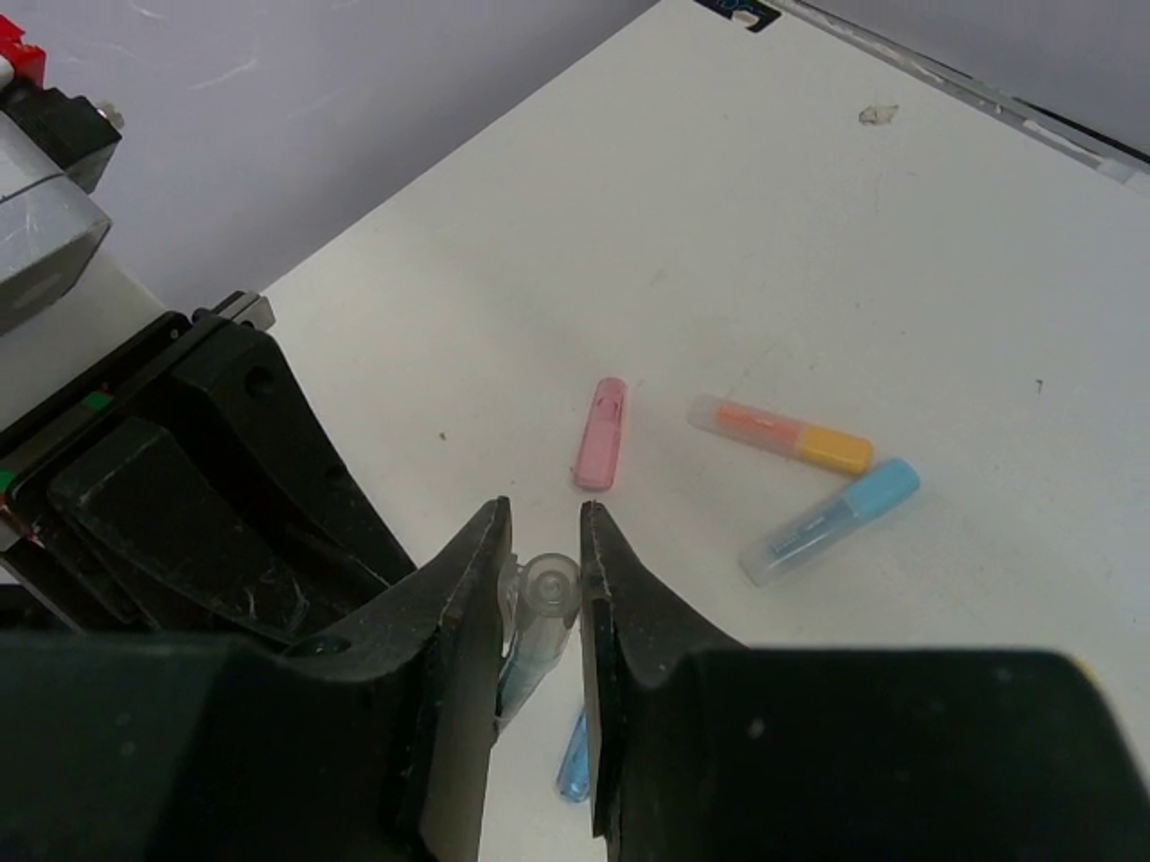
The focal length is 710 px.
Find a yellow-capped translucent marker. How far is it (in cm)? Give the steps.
Pixel: (836, 449)
Opposite edges: (692, 408), (870, 460)
Apparent size = sqrt((870 - 692)^2 + (460 - 408)^2) = 185 px
Physical size: about 12.0 cm
Depth = focal length * physical size / apparent size = 710 * 12.0 / 185 = 46.1 cm
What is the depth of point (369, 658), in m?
0.069
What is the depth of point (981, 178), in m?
0.525
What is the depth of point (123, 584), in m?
0.152
